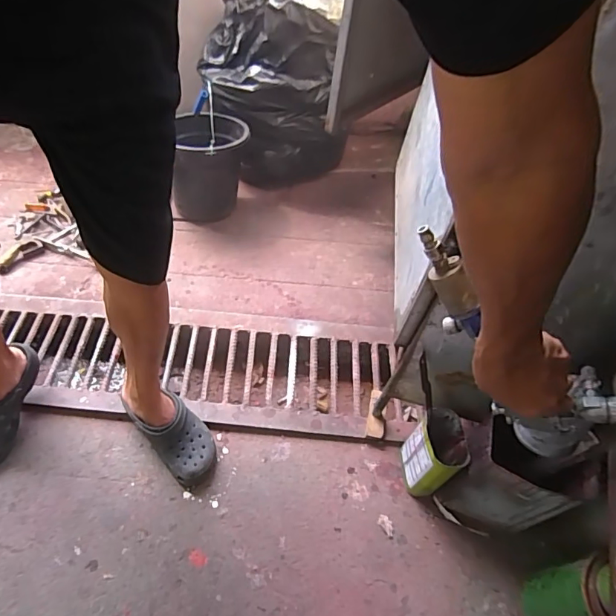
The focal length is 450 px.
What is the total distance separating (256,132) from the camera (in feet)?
5.005

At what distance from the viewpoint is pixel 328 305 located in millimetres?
1281

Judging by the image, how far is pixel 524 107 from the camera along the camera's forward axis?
257mm

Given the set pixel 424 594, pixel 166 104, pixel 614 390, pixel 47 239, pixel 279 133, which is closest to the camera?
pixel 166 104

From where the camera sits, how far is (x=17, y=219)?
4.573 feet

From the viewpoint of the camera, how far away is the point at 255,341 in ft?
3.731

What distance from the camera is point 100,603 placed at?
732mm

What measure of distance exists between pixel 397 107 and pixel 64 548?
1878 millimetres

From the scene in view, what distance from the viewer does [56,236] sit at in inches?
52.38

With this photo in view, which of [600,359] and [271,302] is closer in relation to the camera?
[600,359]

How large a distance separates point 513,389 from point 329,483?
0.536 meters

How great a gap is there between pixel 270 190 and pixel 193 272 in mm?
430

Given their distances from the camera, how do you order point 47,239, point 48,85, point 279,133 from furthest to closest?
point 279,133
point 47,239
point 48,85

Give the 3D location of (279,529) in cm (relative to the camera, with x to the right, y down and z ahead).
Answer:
(-6.0, 44.1, 85.0)

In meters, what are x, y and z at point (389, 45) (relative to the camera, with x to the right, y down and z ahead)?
(0.183, -0.629, 1.264)

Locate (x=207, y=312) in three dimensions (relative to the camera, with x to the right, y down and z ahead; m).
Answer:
(-0.271, 0.017, 1.181)

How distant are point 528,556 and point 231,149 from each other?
1305 mm

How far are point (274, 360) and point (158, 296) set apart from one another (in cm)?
45.9

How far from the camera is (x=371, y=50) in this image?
1256mm

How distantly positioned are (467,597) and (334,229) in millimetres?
1074

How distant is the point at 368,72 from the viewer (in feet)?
4.203

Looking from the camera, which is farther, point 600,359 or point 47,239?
point 47,239

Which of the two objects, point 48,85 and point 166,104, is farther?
point 166,104
